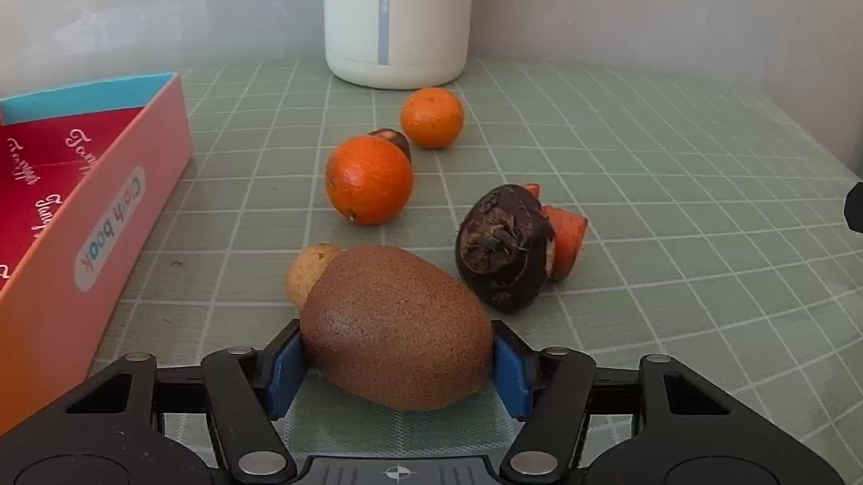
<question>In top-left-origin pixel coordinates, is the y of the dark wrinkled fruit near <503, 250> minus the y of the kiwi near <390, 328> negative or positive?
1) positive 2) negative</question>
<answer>2) negative</answer>
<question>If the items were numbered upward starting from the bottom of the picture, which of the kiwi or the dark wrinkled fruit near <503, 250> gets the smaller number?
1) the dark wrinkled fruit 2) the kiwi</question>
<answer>2) the kiwi</answer>
